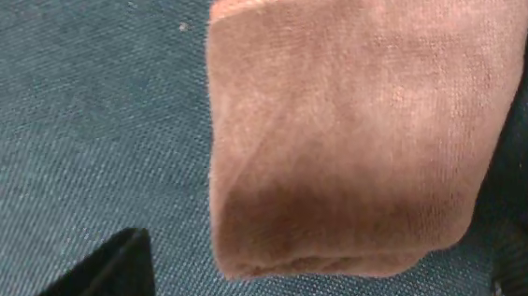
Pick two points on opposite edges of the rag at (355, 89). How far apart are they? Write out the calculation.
Actual span: about 8.8 cm
Opposite edges: (208, 89), (517, 89)
Span in the image = 517 - 208 = 309 px
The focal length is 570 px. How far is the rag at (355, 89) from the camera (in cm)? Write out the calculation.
Distance = focal length * actual span / span in the image = 570 * 8.8 / 309 = 16.2 cm
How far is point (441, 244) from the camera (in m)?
0.17
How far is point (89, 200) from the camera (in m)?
0.21
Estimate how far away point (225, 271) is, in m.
0.16
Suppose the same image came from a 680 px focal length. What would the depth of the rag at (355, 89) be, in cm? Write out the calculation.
Distance = focal length * actual span / span in the image = 680 * 8.8 / 309 = 19.4 cm
